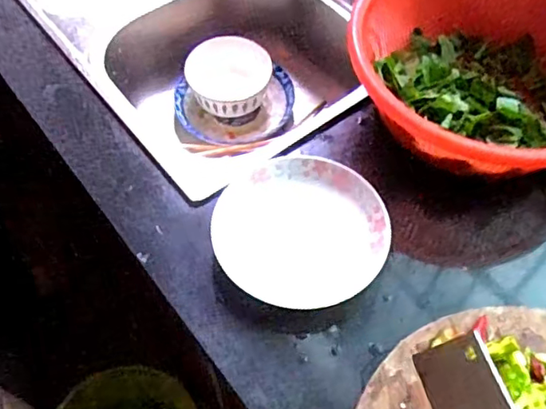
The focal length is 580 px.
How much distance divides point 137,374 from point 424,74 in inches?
29.66

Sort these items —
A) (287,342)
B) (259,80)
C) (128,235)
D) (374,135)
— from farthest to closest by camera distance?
(259,80), (374,135), (128,235), (287,342)

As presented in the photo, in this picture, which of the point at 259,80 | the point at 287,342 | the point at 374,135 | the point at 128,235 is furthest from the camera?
the point at 259,80

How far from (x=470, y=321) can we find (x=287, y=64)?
0.53m

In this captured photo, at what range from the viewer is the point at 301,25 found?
87.9 centimetres

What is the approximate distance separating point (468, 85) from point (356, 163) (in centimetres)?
16.4

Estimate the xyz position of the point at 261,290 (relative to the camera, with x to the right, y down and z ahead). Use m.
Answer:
(-0.011, 0.080, 0.538)

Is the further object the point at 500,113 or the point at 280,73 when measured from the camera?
the point at 280,73

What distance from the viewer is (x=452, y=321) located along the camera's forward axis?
1.690 ft

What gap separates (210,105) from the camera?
2.832 feet

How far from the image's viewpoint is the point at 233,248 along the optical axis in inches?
22.23

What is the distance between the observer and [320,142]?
26.67 inches

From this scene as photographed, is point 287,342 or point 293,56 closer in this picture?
point 287,342

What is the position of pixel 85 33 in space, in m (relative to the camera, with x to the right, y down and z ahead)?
(-0.254, -0.230, 0.780)

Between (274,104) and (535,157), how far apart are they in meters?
0.45

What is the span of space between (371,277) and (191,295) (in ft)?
0.58

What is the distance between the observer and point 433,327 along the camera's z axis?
20.33 inches

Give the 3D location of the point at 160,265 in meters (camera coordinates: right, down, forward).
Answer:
(-0.114, 0.062, 0.584)

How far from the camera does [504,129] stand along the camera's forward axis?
59.8cm

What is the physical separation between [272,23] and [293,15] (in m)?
0.03

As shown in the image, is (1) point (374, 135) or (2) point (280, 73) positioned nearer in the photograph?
(1) point (374, 135)

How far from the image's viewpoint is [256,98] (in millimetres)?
853

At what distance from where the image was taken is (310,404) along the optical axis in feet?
1.69
